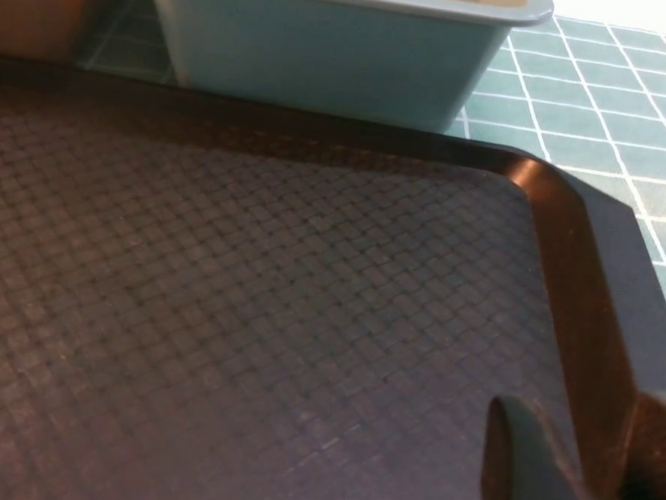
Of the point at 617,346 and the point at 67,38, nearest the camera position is the point at 617,346.
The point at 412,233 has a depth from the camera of 34.5 cm.
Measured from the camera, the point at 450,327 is 29.8 cm away.
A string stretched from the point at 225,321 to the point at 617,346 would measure 15.6 cm.
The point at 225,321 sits 28.4 cm from the camera.
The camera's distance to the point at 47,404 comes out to 24.2 cm.
